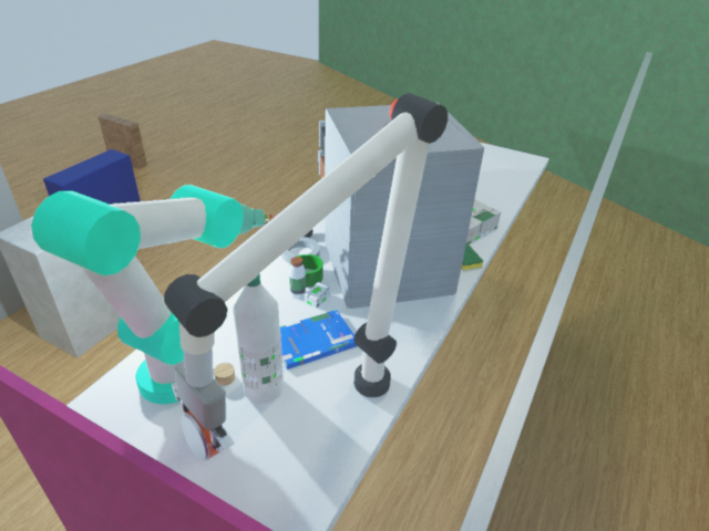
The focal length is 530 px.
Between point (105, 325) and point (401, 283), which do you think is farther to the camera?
point (105, 325)

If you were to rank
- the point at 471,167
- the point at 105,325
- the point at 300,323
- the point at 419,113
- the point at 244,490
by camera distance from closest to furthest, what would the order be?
the point at 419,113 → the point at 244,490 → the point at 471,167 → the point at 300,323 → the point at 105,325

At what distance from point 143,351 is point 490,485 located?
774mm

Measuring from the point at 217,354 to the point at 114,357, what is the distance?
1377 millimetres

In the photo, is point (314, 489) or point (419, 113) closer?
point (419, 113)

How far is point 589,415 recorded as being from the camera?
7.204 ft

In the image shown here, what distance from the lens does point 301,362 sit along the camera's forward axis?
47.51 inches

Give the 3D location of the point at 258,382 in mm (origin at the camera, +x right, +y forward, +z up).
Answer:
(-196, 1080, -240)

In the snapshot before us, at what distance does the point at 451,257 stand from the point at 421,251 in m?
0.089

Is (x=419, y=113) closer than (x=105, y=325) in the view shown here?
Yes

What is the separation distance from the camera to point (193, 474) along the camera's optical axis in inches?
38.77

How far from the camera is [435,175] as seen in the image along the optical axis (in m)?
1.194

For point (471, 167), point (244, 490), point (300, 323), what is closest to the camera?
point (244, 490)

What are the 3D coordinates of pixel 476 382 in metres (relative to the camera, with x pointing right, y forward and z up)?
(0.539, 2.320, -0.515)

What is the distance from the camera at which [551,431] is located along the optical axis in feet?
6.964

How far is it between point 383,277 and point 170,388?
20.17 inches

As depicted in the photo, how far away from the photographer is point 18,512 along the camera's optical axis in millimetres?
1786

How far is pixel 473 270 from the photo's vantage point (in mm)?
1528

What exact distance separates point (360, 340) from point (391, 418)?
0.592 ft

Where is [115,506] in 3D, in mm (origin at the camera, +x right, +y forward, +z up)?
(-412, 910, -416)

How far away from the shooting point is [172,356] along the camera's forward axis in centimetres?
104.4

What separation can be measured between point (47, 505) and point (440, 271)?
157.6cm

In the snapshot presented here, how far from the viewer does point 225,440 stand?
801 millimetres
